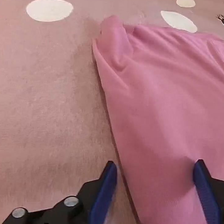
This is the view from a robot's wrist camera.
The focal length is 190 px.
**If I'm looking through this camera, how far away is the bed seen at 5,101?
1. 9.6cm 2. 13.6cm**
2

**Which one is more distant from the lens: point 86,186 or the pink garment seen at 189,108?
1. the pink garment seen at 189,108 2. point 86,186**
1

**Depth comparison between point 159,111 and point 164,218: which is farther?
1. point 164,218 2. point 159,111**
2

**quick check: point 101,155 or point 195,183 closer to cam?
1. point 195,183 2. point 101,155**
1

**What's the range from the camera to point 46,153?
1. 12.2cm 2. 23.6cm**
1

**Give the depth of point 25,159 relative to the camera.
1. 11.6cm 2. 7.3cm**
1

